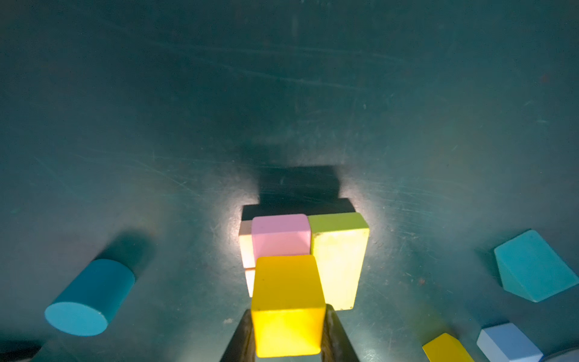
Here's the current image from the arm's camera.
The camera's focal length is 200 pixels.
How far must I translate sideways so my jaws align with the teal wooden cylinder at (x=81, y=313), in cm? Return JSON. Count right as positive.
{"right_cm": -11.3}
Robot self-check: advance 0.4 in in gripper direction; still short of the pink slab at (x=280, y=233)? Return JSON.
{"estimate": true}
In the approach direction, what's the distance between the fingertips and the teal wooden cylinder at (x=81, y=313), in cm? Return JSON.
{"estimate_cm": 1.5}
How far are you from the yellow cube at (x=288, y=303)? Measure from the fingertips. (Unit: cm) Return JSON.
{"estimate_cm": 1.7}
